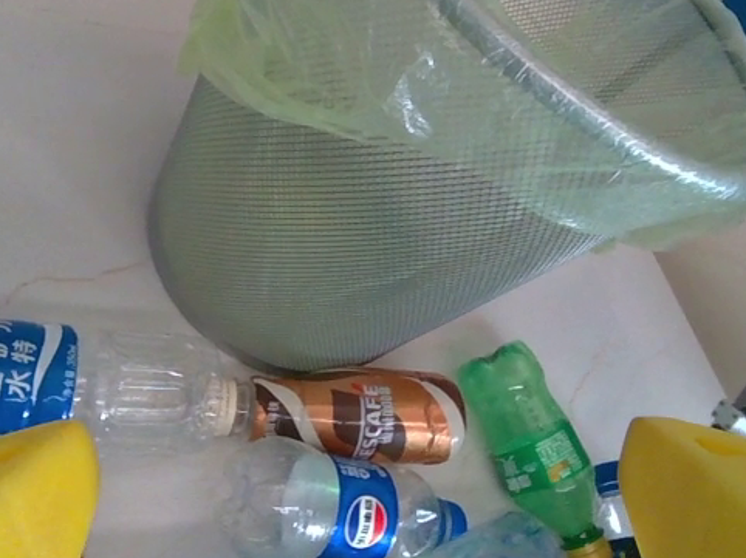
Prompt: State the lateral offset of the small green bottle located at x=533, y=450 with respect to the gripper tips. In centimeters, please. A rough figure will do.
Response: right 13 centimetres

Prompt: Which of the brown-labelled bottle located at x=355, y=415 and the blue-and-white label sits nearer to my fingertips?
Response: the blue-and-white label

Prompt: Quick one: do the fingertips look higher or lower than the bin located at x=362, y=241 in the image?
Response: lower

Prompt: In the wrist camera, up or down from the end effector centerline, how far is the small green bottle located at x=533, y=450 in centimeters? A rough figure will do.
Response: down 25 centimetres

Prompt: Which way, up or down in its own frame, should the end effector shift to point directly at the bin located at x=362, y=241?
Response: down

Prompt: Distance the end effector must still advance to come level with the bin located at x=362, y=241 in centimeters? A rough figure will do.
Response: 17 centimetres

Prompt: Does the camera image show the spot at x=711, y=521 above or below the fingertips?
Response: below

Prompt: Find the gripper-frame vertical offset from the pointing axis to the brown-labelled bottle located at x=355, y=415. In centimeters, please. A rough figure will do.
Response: down 18 centimetres

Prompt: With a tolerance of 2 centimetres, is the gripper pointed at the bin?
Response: no

